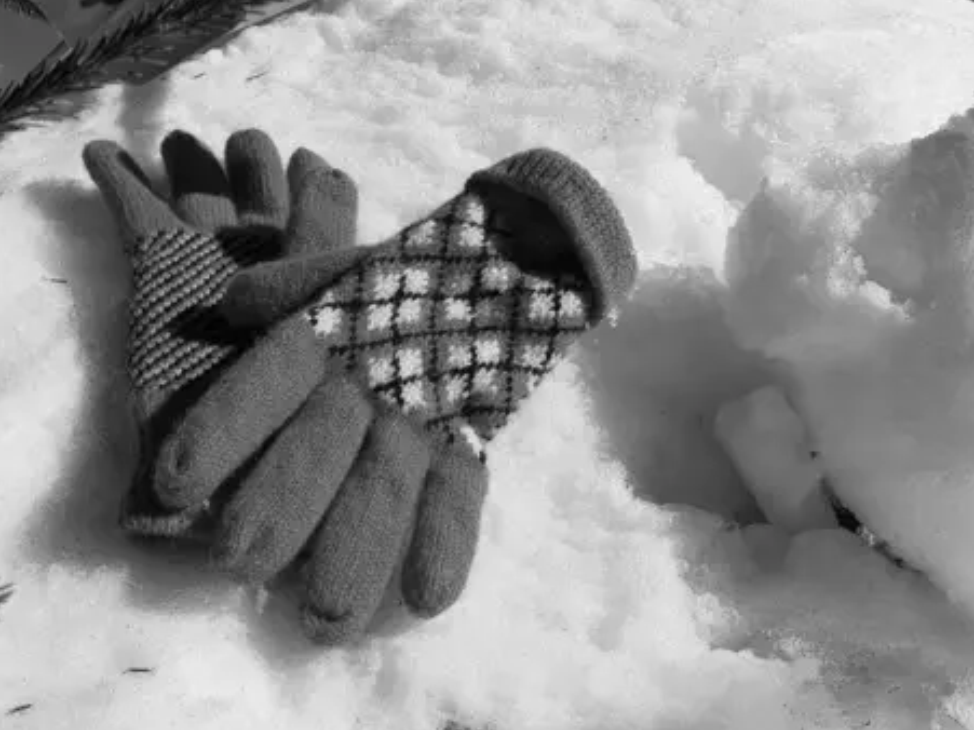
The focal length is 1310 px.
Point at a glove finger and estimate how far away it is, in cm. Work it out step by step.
Location: (363, 532)
Edges: (322, 642), (407, 424)
Size in the image = √((407 - 322)² + (642 - 424)²) = 234 px
Real size ≈ 9.8 cm
Depth = focal length × real size / size in the image = 1310 × 9.8 / 234 = 54.9 cm
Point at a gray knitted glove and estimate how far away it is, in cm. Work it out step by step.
Location: (398, 387)
Edges: (234, 569), (584, 171)
Size in the image = √((584 - 234)² + (569 - 171)²) = 530 px
Real size ≈ 24.0 cm
Depth = focal length × real size / size in the image = 1310 × 24.0 / 530 = 59.3 cm
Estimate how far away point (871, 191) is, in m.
0.613
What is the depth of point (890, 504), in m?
0.569
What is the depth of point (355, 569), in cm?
53.6
